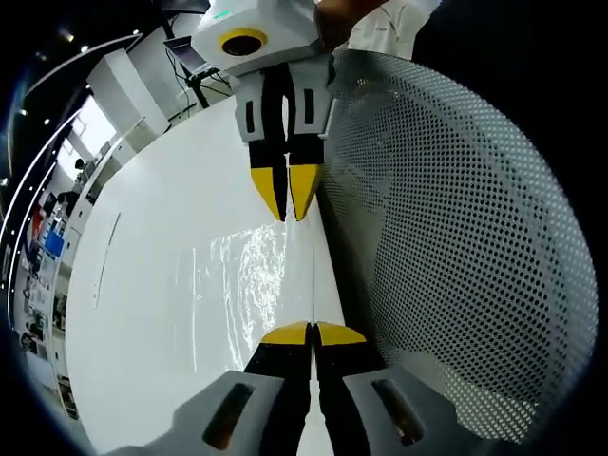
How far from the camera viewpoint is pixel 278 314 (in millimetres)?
185

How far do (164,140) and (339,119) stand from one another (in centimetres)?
76.3

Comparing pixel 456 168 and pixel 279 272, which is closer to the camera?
pixel 456 168

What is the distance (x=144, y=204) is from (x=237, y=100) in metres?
0.426

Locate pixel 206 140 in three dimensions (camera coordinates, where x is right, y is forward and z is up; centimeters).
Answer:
(-26.8, 43.8, 23.1)

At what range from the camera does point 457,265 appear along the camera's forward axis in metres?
0.102

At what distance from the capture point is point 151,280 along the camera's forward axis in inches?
9.63

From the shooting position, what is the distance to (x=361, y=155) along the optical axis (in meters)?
0.191

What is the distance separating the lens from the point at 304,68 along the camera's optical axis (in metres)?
0.107

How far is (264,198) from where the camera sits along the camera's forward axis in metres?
0.158

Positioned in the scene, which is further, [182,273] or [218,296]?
[182,273]

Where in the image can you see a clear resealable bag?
[249, 275]

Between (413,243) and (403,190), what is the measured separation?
43mm

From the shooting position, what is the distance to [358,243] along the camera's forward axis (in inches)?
7.84

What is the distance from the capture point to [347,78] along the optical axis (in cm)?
18.2

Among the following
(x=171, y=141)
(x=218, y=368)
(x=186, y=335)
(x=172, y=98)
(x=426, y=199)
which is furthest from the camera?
(x=172, y=98)

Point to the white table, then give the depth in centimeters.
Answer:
(152, 218), 32.6 centimeters

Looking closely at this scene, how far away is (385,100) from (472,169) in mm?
106

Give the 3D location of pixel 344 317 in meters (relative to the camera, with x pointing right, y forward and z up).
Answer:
(0.034, 0.181, -0.086)
